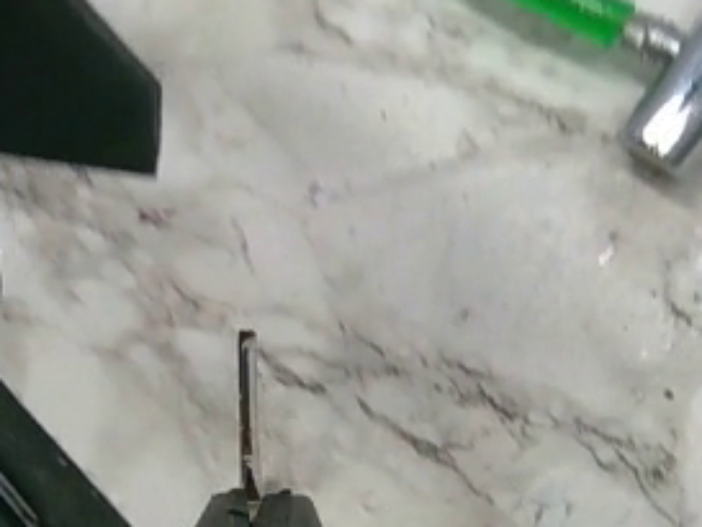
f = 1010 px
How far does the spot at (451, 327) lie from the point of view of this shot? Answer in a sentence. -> From the lens, the spot at (451, 327) is about 11 inches away.
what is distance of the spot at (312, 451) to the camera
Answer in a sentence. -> Measured from the camera, the spot at (312, 451) is 11 inches away.
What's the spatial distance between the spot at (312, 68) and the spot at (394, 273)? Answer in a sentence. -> Measured in 3D, the distance from the spot at (312, 68) to the spot at (394, 273) is 3 inches.
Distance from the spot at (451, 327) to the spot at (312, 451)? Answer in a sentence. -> The direct distance between the spot at (312, 451) and the spot at (451, 327) works out to 2 inches.
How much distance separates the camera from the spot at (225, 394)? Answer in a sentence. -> The range from the camera to the spot at (225, 394) is 12 inches.
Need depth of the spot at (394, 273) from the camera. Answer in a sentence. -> The range from the camera to the spot at (394, 273) is 11 inches.
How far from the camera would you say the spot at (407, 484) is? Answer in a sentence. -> The estimated depth of the spot at (407, 484) from the camera is 11 inches.
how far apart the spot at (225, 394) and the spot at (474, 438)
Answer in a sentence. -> A string stretched from the spot at (225, 394) to the spot at (474, 438) would measure 3 inches.
